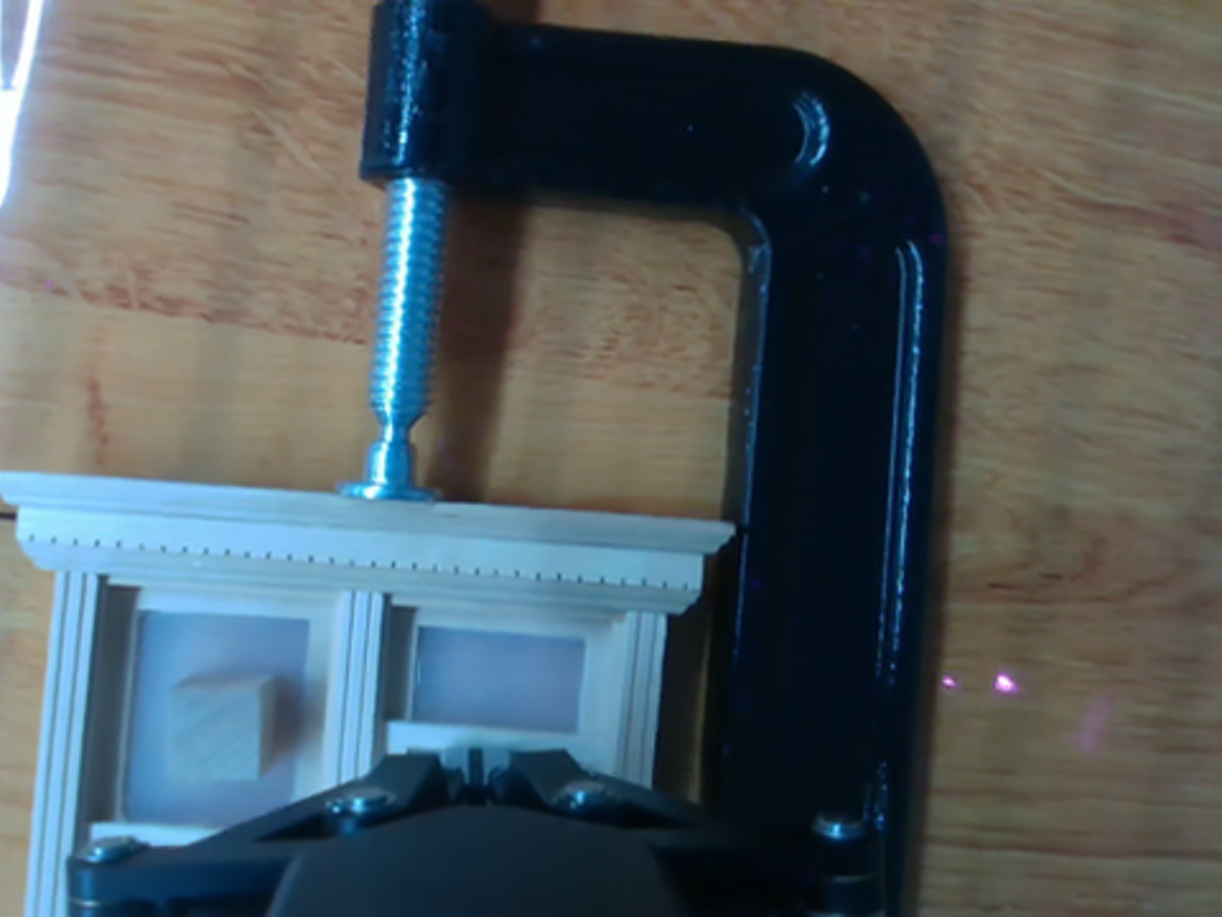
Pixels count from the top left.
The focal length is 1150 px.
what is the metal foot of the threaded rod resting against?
the top edge of the pale wooden frame

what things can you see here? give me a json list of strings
["black c-clamp", "pale wooden frame with panels", "small wooden cube", "wood grain surface", "black gripper"]

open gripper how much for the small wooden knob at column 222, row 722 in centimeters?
2.1 centimeters.

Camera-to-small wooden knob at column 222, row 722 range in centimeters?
25.0 centimeters.

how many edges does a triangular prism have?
nine

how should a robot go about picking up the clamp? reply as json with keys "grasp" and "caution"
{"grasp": "hold it firmly by the thick black frame, not the threaded screw", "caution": "it's probably heavy and sits against the wooden piece, so move it clear slowly without scraping the trim"}

